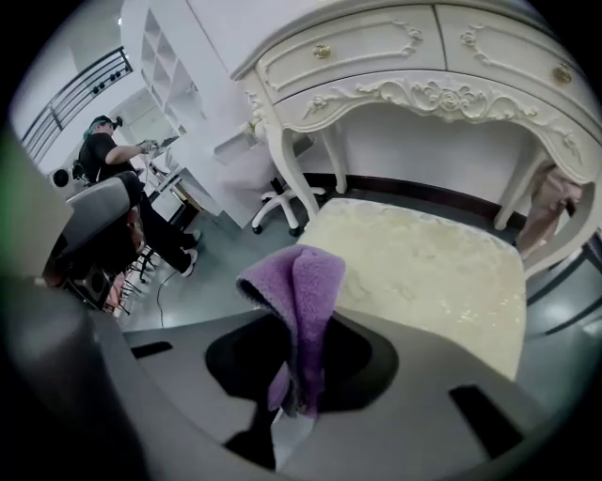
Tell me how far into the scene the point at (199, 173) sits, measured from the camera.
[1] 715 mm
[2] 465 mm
1
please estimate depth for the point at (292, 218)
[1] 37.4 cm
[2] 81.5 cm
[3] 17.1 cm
2
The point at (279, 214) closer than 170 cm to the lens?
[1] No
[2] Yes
2
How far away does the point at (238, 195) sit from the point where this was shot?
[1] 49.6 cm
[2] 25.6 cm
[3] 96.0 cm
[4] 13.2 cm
3
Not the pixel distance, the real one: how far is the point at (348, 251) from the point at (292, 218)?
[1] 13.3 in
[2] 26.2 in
2
